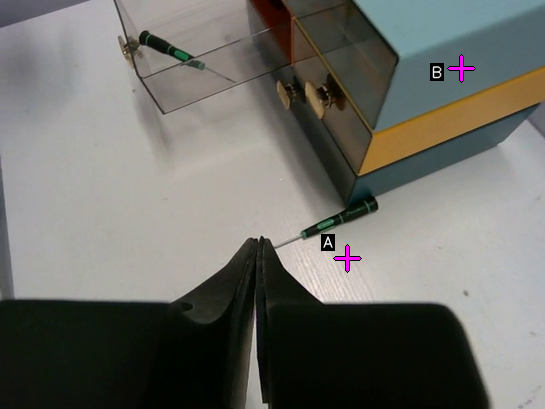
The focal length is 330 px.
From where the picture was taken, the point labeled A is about 0.39 metres away.
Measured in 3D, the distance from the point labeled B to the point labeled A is 0.23 metres.
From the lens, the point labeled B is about 0.24 metres away.
